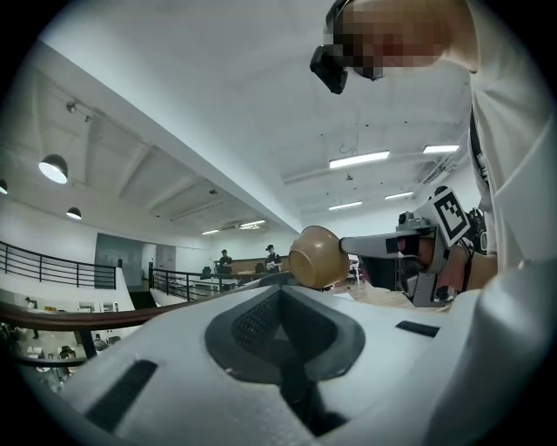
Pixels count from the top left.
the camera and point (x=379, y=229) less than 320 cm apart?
Nope.

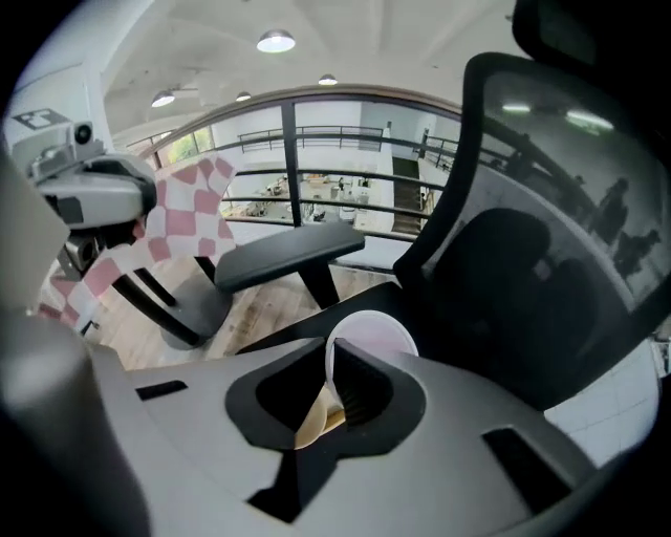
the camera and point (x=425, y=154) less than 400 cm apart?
Nope.

